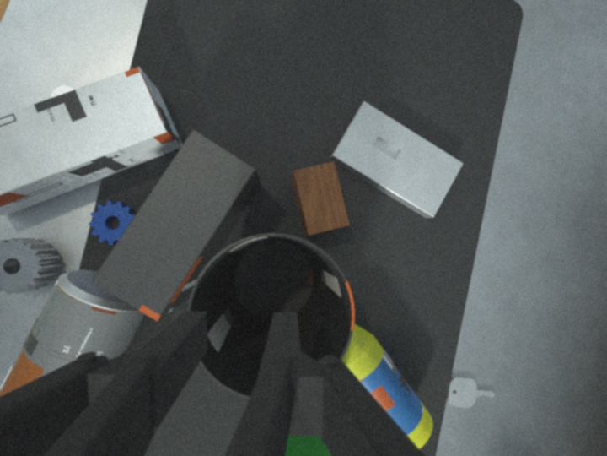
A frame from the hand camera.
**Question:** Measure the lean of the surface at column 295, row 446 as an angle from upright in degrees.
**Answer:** 24

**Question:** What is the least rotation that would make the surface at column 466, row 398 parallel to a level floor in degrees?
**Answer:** 0

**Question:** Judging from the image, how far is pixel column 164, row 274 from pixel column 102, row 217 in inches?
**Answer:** 4

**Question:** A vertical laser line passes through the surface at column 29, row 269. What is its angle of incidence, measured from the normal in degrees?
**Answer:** 0

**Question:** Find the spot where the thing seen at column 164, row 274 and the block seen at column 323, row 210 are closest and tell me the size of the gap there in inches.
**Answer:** 1

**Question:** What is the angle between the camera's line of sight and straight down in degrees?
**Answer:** 5

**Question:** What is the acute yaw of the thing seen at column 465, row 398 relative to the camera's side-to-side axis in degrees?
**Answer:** 7

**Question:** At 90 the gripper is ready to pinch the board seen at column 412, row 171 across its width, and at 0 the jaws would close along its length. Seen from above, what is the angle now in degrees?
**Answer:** 29

